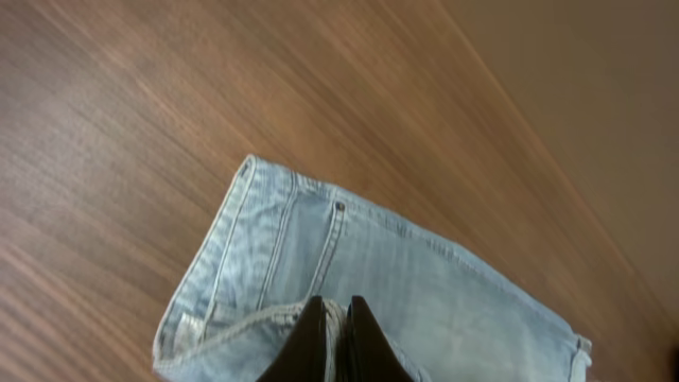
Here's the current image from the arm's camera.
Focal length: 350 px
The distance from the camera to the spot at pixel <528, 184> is 49.2 cm.
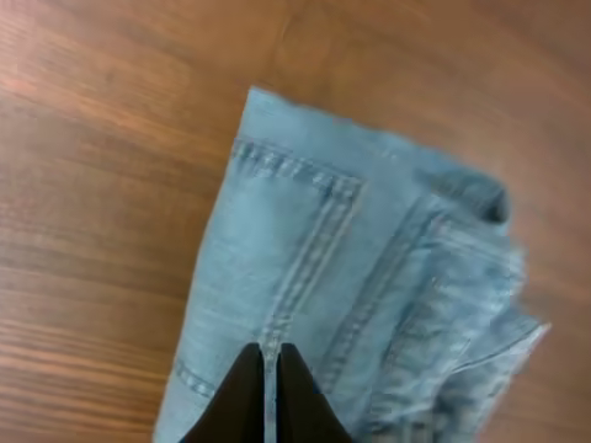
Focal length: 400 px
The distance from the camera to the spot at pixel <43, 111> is 19.4 cm.
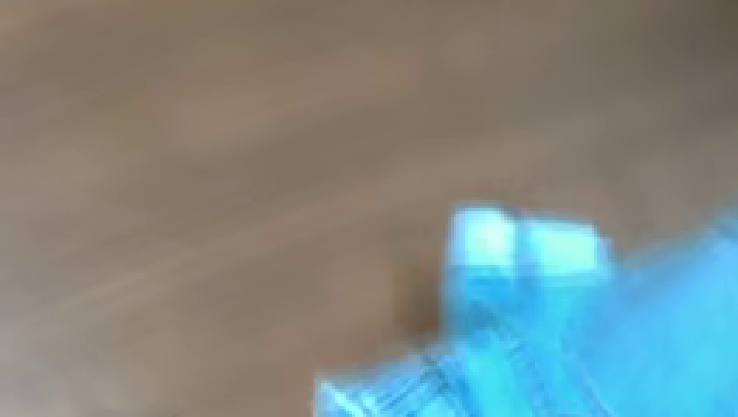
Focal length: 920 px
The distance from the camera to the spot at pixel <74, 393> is 49.9 cm.
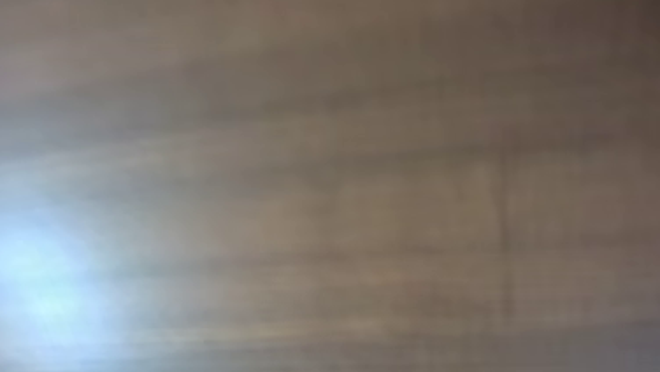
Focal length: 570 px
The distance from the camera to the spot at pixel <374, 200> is 36.7 cm.
